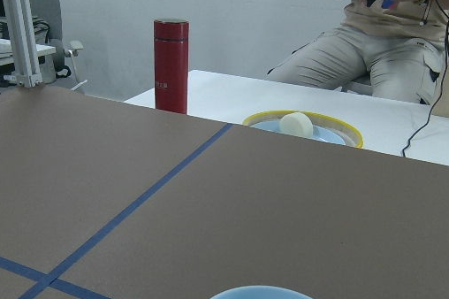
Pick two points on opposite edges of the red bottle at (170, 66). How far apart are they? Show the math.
Physical span ≈ 6.3 cm
Edges: (154, 66), (187, 66)
Span in pixels = 187 − 154 = 33 px
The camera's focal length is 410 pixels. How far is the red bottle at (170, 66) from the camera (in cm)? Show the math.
Depth = focal length × physical span / span in pixels = 410 × 6.3 / 33 = 78.3 cm
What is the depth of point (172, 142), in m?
0.572
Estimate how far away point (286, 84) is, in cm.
126.4
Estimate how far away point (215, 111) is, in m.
1.009
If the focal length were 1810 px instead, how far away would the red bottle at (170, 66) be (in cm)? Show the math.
Depth = focal length × physical span / span in pixels = 1810 × 6.3 / 33 = 345.5 cm
